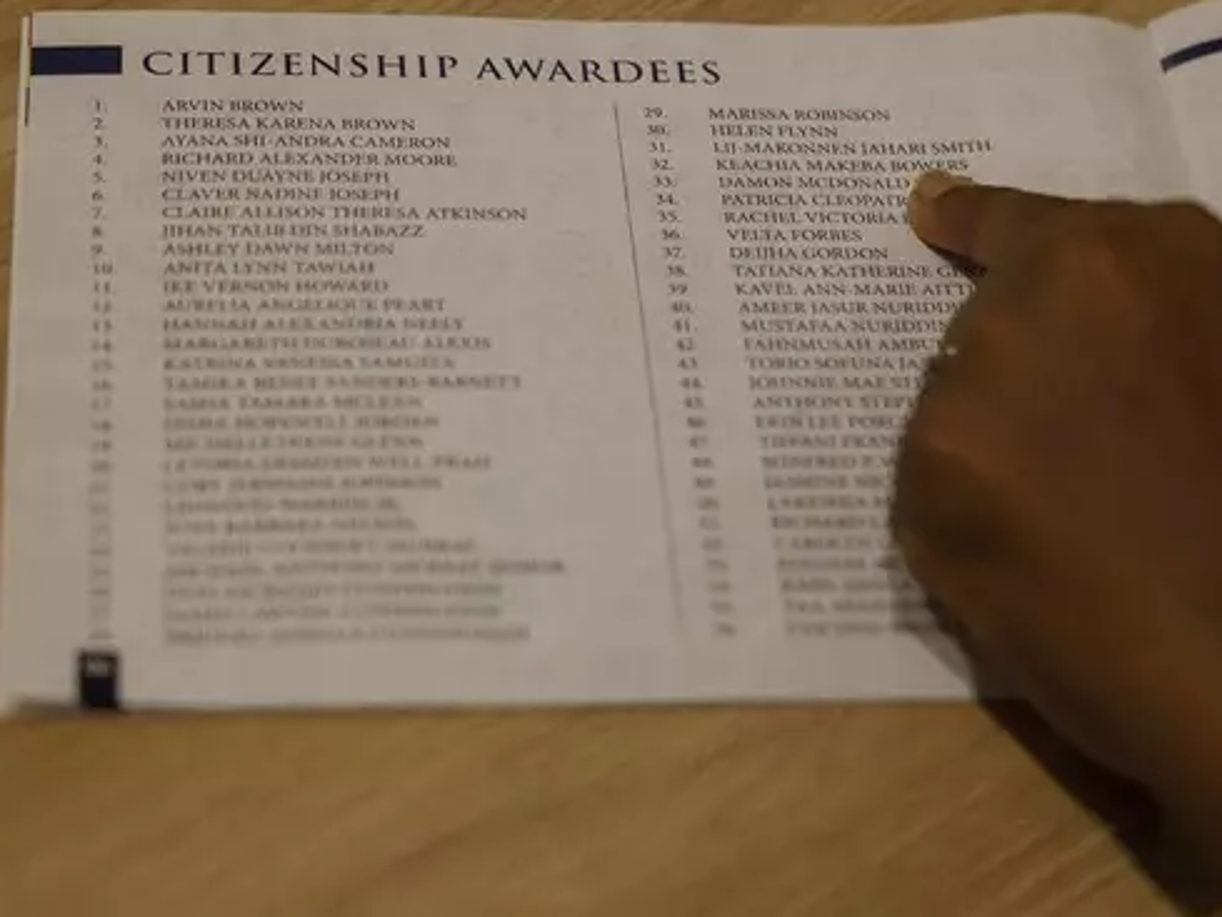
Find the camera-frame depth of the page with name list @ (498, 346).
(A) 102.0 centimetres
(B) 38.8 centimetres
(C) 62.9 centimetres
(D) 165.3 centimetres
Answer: (C)
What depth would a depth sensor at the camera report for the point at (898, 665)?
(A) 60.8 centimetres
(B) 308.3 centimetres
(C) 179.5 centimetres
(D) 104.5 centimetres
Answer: (A)
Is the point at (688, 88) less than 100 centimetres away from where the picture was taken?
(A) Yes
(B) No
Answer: (A)
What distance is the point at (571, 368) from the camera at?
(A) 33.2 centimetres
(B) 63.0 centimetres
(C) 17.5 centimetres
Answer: (B)
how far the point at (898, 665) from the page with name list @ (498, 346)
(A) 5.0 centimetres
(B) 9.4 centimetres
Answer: (B)
